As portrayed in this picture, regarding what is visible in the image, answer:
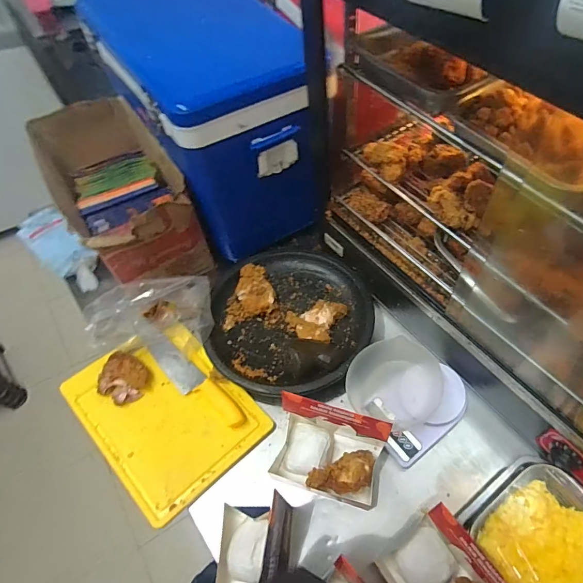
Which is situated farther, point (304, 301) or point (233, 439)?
point (304, 301)

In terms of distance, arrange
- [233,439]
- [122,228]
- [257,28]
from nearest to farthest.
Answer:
[233,439], [122,228], [257,28]

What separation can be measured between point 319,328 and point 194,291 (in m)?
0.254

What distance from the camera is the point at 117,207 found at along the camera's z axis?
88.7cm

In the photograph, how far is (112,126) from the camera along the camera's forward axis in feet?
3.352

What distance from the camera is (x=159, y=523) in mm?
617

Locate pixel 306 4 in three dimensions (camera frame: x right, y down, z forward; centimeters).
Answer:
(2.7, -39.4, 57.2)

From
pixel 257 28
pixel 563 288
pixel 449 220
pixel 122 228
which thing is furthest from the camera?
pixel 257 28

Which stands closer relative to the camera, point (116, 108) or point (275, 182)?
point (275, 182)

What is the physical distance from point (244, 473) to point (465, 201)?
0.621 meters

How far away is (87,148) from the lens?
98.3cm

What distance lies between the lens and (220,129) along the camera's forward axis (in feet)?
2.375

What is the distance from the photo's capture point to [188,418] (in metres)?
0.725

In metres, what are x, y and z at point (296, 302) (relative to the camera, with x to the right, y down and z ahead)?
(0.019, 0.028, 0.857)

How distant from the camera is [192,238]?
86.3 cm

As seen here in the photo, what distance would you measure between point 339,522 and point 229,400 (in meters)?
0.352

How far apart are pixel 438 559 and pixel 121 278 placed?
0.767 m

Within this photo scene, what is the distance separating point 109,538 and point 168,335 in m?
1.466

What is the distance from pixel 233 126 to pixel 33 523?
5.667 feet

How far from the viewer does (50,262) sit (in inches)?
39.12

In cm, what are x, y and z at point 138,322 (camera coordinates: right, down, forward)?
(-30.1, 6.9, 83.3)

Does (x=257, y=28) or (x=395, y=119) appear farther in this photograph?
(x=257, y=28)

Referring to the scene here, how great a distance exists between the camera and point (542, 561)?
49.6 cm
